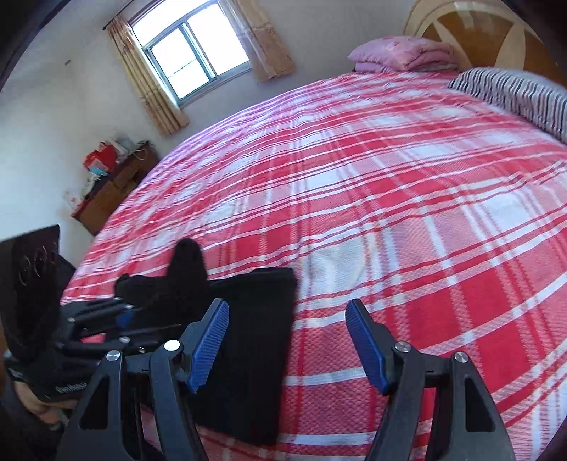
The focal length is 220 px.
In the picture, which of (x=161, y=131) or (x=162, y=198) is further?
(x=161, y=131)

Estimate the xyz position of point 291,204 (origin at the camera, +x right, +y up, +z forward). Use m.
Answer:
(0.008, 0.050, 0.272)

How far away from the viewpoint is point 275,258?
0.21 metres

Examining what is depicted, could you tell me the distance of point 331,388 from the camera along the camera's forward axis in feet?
0.35

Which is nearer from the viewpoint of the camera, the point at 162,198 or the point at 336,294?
the point at 336,294

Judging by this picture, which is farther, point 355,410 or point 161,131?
point 161,131

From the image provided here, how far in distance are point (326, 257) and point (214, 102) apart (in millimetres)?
2438

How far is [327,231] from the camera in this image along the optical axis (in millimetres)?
202

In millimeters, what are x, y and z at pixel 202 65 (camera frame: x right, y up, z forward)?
(-879, 1906, 1603)

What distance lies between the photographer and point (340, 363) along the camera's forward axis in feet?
0.39

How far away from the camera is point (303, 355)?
132mm

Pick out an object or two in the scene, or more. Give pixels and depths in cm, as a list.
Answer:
- pants (255,355): 13.7 cm
- wooden cabinet (113,188): 161.8 cm

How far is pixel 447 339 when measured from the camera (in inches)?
3.50

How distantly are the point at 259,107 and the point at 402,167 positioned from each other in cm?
111.5

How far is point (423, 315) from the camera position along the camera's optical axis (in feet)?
0.35

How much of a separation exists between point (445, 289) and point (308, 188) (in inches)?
8.57

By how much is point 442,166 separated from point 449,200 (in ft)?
0.28

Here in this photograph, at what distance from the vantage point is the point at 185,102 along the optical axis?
6.142ft
